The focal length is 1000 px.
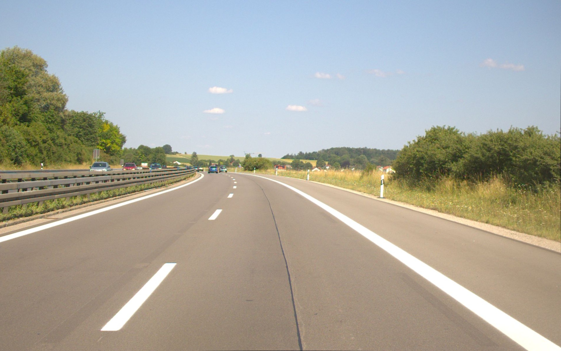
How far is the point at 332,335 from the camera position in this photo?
8.83m

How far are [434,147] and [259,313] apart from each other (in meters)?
43.7

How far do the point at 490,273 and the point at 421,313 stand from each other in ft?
13.4

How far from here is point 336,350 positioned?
8.14m

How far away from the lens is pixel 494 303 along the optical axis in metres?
11.1

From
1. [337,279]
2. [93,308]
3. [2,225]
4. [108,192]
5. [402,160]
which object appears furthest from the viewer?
[402,160]

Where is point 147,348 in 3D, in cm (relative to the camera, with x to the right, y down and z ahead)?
(-105, 141, 802)

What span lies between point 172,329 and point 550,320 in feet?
12.3

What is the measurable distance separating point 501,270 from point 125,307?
253 inches

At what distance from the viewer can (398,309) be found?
10.5 meters

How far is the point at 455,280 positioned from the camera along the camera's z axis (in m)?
13.2

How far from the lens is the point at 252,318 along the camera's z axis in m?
9.72

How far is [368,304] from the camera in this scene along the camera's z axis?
1085 cm

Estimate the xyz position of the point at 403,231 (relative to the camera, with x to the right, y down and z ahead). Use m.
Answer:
(2.78, 1.33, 22.36)

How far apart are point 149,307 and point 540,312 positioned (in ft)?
13.4

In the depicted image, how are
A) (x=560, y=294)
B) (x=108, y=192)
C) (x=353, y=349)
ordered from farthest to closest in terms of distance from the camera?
(x=108, y=192) > (x=560, y=294) > (x=353, y=349)

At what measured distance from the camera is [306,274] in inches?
536

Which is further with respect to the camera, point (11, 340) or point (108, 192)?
point (108, 192)

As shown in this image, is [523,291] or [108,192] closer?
[523,291]

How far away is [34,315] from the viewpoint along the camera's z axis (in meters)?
9.76

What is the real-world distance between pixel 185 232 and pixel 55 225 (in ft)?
12.3

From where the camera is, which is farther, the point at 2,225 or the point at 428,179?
the point at 428,179

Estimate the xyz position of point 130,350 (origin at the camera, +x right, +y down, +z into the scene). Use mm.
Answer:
(-1198, 1430, 8096)
